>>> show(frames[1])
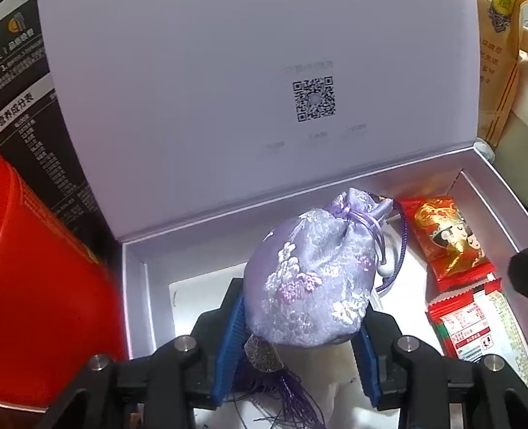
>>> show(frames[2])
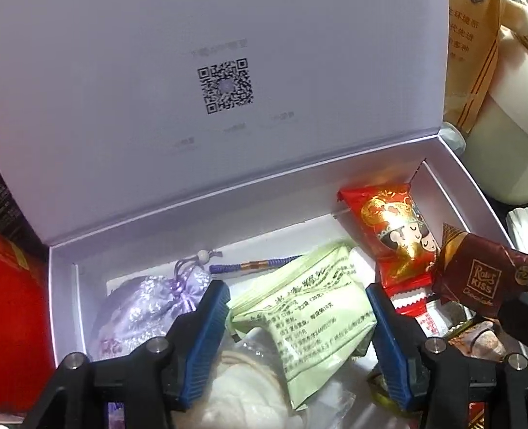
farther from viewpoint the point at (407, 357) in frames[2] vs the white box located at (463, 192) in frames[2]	the white box located at (463, 192) in frames[2]
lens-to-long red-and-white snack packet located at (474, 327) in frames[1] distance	13 cm
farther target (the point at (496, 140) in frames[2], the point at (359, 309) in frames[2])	the point at (496, 140) in frames[2]
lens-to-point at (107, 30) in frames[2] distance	8 cm
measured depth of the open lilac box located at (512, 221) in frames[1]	13 cm
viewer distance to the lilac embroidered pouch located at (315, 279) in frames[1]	9 cm
